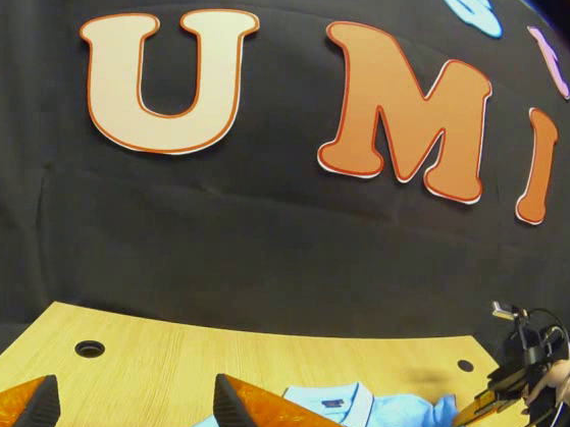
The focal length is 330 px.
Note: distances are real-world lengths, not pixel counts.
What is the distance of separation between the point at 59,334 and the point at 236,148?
51.8 cm

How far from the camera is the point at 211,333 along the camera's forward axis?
2.050 feet

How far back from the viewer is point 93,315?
0.56 metres

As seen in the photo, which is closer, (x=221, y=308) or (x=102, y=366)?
(x=102, y=366)

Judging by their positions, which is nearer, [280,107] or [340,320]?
[280,107]

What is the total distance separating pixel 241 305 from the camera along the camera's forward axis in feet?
2.09

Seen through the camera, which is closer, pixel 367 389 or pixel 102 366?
pixel 102 366

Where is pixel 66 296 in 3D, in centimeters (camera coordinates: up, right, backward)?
(-20.4, -45.5, -55.9)

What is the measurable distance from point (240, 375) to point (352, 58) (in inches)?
25.86

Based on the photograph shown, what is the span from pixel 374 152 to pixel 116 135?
470 millimetres

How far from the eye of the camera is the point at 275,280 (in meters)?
0.63

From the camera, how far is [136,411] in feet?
1.17

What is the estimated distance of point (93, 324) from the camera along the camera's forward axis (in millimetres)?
530

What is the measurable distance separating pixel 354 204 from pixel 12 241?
675mm

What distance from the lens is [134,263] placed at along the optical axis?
0.58 meters

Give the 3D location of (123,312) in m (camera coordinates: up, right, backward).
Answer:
(-0.240, -0.328, -0.594)

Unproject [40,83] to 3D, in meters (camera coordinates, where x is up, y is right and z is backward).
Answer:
(0.323, -0.446, -0.470)

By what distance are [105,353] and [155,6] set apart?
2.453ft

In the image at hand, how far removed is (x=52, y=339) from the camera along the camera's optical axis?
43.6cm

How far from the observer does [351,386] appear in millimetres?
546

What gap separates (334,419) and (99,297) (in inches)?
21.54
